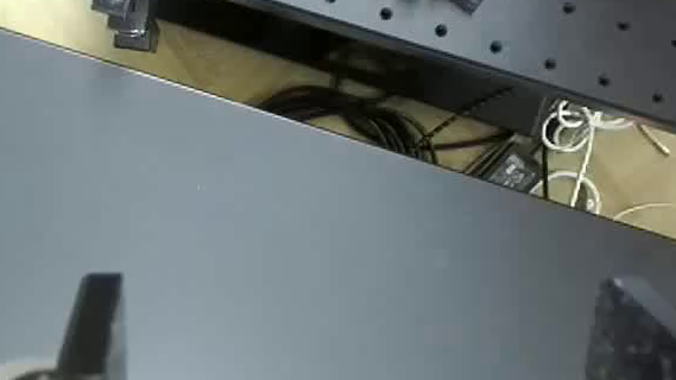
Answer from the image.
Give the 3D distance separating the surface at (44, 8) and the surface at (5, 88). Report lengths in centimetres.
86.0 cm.

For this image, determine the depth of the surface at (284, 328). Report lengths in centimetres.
53.8 cm.

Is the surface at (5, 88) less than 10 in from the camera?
No.

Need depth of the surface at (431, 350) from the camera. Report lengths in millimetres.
554 mm.

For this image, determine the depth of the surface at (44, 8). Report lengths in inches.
50.9 in.

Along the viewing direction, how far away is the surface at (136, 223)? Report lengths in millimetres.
518 mm.

